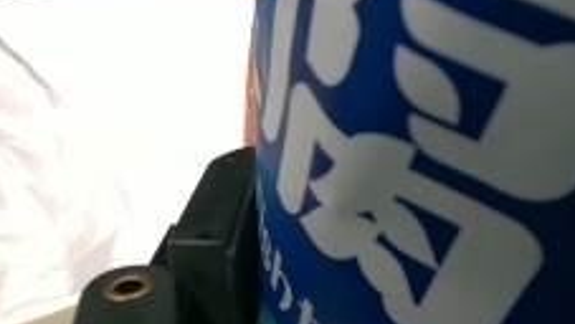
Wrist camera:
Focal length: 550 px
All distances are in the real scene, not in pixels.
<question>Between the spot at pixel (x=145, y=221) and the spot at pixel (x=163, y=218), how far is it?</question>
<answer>Roughly 0.012 meters</answer>
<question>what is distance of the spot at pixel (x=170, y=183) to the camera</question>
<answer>Roughly 0.388 meters</answer>
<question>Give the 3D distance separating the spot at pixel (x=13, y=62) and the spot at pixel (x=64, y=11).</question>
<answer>Roughly 0.219 meters</answer>
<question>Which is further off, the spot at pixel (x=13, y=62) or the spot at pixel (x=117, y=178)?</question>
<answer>The spot at pixel (x=117, y=178)</answer>
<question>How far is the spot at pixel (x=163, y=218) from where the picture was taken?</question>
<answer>Roughly 0.364 meters</answer>
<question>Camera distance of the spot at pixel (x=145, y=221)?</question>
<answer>Roughly 0.357 meters</answer>
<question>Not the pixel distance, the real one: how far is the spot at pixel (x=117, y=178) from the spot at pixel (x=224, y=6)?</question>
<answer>Roughly 0.249 meters</answer>
